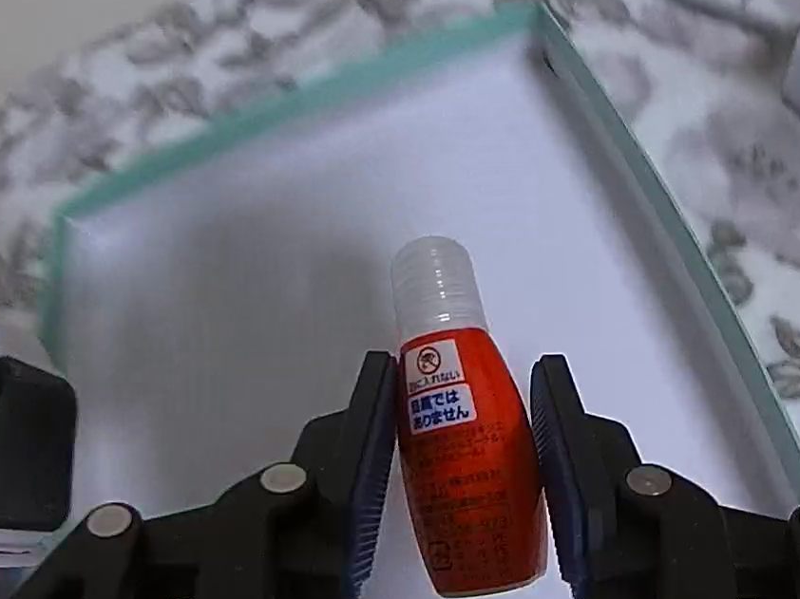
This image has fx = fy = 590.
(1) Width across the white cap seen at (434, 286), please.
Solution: 18 millimetres
